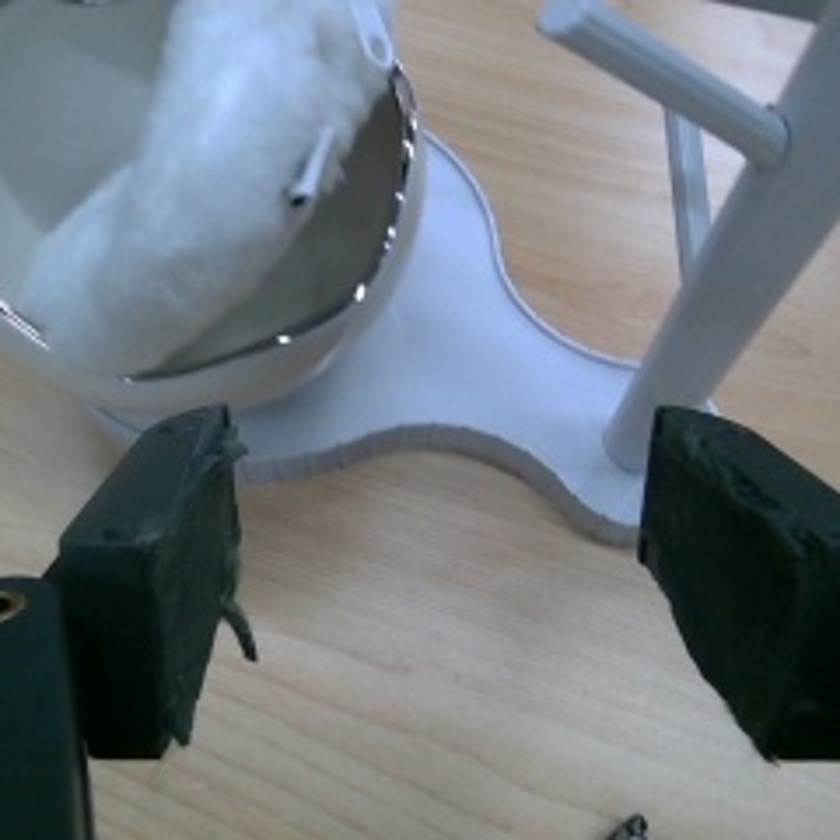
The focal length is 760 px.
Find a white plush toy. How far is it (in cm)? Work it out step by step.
Location: (218, 159)
Opposite edges: (141, 134), (306, 227)
Apparent span = sqrt((306 - 141)^2 + (227 - 134)^2) = 189 px
True span ≈ 3.5 cm
Distance from the camera = focal length * true span / apparent span = 760 * 3.5 / 189 = 14.1 cm
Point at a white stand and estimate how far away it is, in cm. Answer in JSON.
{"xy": [481, 411], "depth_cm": 24.2}
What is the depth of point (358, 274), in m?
0.203
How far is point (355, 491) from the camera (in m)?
0.245
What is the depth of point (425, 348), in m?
0.253
